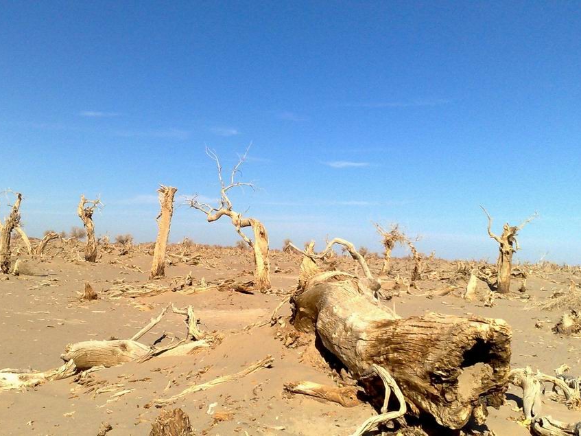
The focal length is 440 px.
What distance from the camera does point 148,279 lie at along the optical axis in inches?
659

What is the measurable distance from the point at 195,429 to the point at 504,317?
1056cm

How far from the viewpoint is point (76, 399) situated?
4.57 metres

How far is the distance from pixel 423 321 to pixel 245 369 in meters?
2.02

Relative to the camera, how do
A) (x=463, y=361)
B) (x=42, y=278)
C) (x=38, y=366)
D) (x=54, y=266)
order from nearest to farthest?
(x=463, y=361) < (x=38, y=366) < (x=42, y=278) < (x=54, y=266)

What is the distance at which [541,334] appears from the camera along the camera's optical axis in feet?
32.2

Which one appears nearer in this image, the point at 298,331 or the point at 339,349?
the point at 339,349

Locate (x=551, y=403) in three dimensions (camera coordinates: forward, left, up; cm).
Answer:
(456, -262, -187)

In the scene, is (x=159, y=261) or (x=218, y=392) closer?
(x=218, y=392)

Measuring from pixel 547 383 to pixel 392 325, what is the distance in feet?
12.4

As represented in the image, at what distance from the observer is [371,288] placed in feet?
21.0

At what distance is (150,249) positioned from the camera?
28885mm

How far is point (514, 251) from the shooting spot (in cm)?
1547

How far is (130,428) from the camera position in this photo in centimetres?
360

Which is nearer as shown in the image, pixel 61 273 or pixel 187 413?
pixel 187 413

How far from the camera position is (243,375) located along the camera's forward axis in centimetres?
442

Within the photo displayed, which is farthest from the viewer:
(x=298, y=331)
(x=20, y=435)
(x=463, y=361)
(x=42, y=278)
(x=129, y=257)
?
(x=129, y=257)

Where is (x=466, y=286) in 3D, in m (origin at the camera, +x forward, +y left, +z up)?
(17.17, -6.69, -2.63)

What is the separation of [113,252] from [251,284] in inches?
587

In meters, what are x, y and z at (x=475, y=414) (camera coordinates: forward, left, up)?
(3.20, -1.31, -1.40)

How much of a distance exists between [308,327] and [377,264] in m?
24.4

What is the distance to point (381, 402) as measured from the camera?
3604 mm

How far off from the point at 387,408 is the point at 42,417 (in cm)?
318
